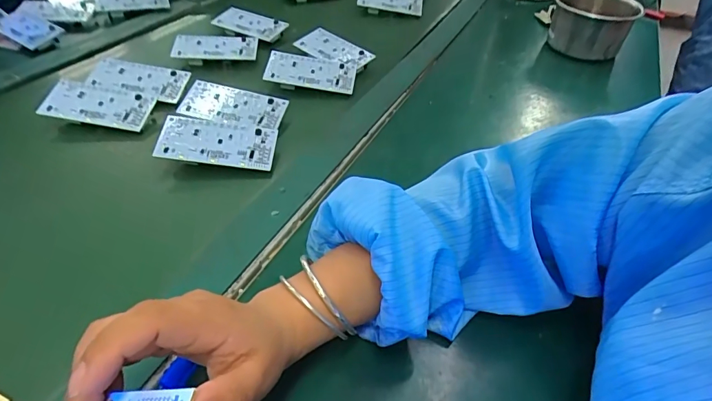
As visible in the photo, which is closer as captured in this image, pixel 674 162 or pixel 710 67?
pixel 674 162

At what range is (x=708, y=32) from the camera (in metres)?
1.044

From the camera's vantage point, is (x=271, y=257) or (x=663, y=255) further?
(x=271, y=257)

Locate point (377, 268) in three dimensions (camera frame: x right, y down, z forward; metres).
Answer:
(0.013, 0.042, 0.267)

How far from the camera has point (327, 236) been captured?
31.4 centimetres

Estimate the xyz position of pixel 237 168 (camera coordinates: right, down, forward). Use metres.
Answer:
(-0.117, -0.032, 0.425)

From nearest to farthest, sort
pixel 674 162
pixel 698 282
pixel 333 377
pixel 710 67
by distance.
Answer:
pixel 698 282
pixel 674 162
pixel 333 377
pixel 710 67

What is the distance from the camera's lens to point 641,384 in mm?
198

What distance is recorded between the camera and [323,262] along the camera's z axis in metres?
0.291

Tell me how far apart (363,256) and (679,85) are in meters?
1.181

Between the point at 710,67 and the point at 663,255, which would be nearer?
the point at 663,255

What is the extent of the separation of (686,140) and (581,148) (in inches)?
2.20

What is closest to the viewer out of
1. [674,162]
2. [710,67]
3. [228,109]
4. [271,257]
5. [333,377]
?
[674,162]

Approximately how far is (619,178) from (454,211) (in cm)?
10.3

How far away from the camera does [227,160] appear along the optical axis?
1.396 ft

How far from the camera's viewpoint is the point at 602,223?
0.254 meters

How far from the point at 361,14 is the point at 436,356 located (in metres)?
0.613

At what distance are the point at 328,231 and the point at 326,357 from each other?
0.086 m

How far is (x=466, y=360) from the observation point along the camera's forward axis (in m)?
0.300

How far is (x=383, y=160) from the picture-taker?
48.5cm

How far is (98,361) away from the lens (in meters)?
0.167

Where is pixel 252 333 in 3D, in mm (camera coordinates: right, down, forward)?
(-52, 67, 214)

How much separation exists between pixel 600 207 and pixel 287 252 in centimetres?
23.8
